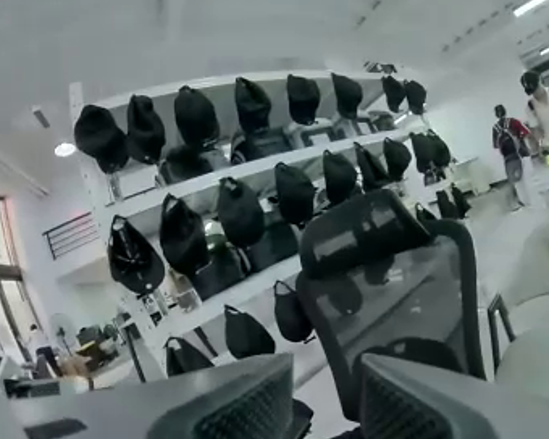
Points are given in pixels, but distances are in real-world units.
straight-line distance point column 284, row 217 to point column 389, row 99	1114 mm
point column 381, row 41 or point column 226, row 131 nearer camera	point column 226, row 131
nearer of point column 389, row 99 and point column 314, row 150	point column 314, row 150
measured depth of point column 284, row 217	1006 mm
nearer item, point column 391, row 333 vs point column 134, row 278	point column 391, row 333
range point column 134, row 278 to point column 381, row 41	3559 mm
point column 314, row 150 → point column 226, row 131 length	464 mm
